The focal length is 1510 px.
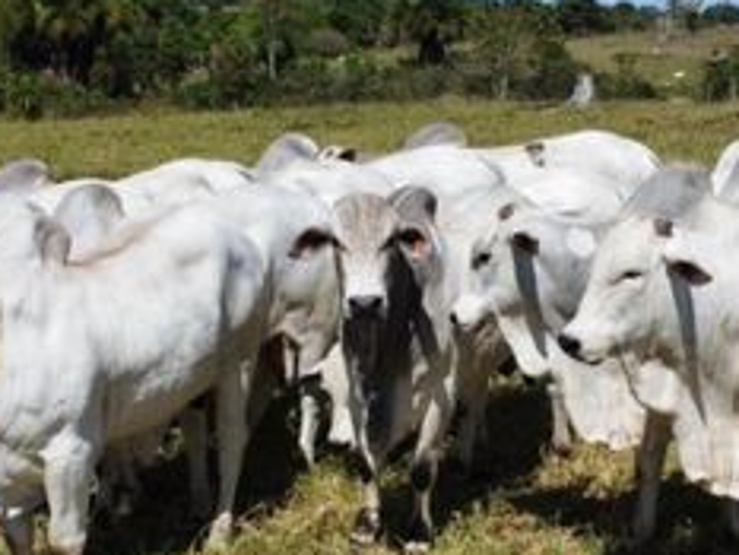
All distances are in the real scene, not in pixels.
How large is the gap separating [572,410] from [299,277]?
4.61 feet

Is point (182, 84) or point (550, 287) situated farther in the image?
point (182, 84)

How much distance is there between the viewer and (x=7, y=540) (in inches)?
246

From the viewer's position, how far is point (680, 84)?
50.6 meters

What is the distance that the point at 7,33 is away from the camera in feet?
158

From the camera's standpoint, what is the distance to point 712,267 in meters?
5.30

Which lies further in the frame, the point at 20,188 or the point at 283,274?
the point at 20,188

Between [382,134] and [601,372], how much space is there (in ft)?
69.4

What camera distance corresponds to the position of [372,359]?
6.53m

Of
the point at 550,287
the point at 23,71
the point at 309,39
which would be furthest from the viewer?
the point at 309,39

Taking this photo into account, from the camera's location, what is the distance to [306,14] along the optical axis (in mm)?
68628

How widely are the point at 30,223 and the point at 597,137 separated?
4.67m

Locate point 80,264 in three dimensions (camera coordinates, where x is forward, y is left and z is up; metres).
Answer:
(6.14, 1.15, 0.05)

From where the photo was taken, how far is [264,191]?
7.14 m

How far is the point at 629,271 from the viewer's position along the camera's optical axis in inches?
211

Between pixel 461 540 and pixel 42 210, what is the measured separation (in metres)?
2.61

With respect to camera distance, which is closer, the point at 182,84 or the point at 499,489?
the point at 499,489

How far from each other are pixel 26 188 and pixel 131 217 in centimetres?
155

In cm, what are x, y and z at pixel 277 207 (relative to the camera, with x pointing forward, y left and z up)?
(705, 42, 32)

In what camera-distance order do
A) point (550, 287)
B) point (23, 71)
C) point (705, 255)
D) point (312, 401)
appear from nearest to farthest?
point (705, 255) < point (550, 287) < point (312, 401) < point (23, 71)

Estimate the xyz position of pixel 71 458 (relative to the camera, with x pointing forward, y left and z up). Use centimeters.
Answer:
(569, 111, -67)

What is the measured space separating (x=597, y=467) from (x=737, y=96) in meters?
33.0

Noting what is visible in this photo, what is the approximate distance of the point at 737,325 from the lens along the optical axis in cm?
533
